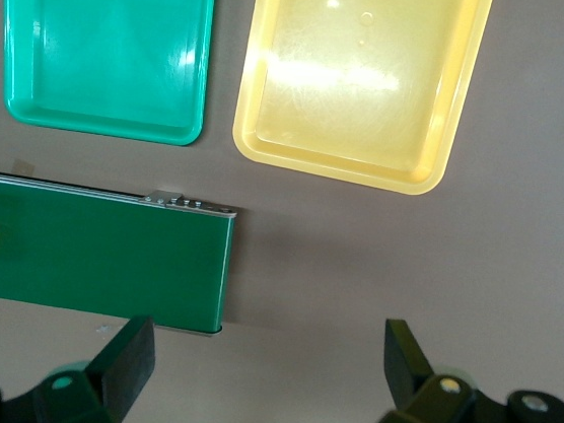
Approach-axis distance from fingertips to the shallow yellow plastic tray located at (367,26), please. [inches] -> 13.4in
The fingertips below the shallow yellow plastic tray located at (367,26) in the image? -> Yes
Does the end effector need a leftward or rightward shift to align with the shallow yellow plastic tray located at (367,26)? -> Right
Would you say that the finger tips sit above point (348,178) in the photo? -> No
